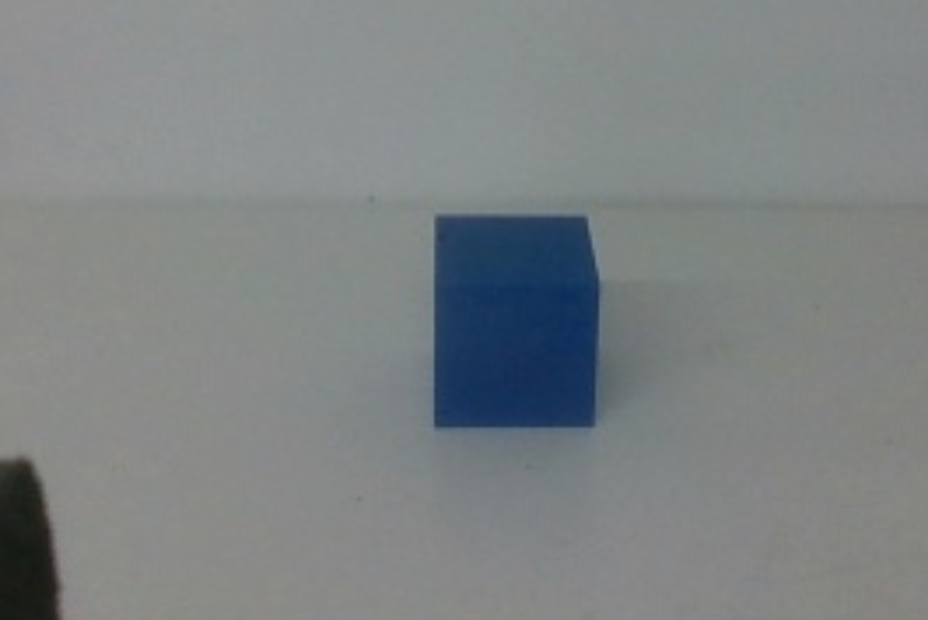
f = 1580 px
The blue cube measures 1.9 inches across.
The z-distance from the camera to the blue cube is 19.0 inches.
